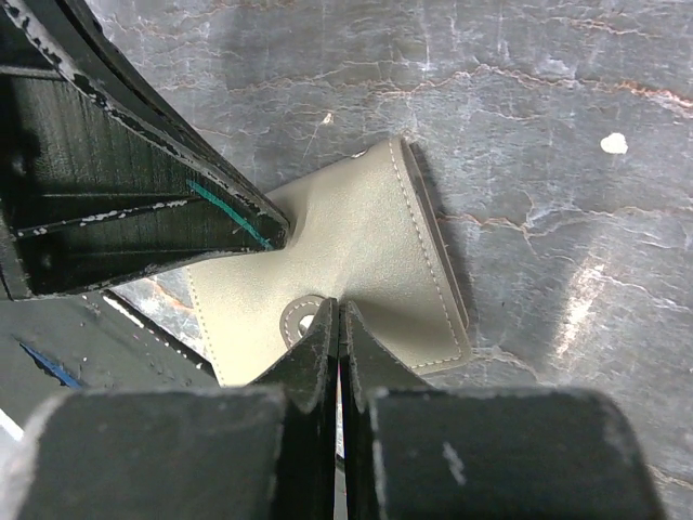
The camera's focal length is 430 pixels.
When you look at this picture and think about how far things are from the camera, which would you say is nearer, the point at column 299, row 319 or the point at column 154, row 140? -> point at column 154, row 140
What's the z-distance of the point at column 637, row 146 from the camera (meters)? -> 0.127
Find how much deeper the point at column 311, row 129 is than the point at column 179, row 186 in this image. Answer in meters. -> 0.042
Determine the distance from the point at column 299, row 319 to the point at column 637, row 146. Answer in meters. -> 0.125
